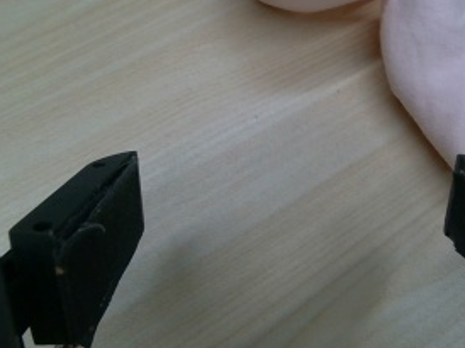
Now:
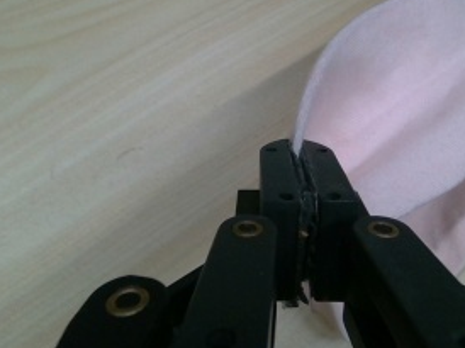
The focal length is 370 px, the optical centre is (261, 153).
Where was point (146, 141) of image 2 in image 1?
[208, 46]
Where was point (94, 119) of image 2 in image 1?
[152, 23]
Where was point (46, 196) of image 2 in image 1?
[95, 94]
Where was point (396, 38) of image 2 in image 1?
out of view
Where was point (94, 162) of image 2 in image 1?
[149, 63]
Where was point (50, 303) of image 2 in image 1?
hidden
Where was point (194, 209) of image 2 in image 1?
[260, 118]
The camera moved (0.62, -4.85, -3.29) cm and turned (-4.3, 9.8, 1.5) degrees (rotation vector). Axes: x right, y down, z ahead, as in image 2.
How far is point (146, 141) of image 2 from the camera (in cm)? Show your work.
In image 1: (208, 46)
Lens distortion: small
With the camera's turn undone = (208, 46) rotated by (4.3, -9.8, -1.5) degrees = (135, 12)
Shift in y = 12 - 141 = -129 px
Pixels from centre = 12 - 153 = -141 px
Depth = (focal length · move down - pixels from centre · move ahead) / shift = (370 · (-4.85) - (-141) · (-3.29)) / (-129) = (-1794.5 - 463.89) / (-129) = -2258.39 / (-129) = 17.5 cm
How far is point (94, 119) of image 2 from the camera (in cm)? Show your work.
In image 1: (152, 23)
Lens distortion: small
With the camera's turn undone = (152, 23) rotated by (4.3, -9.8, -1.5) degrees = (70, -16)
Shift in y = -16 - 119 = -135 px
Pixels from centre = -16 - 153 = -169 px
Depth = (focal length · move down - pixels from centre · move ahead) / shift = (370 · (-4.85) - (-169) · (-3.29)) / (-135) = (-1794.5 - 556.01) / (-135) = -2350.51 / (-135) = 17.4 cm
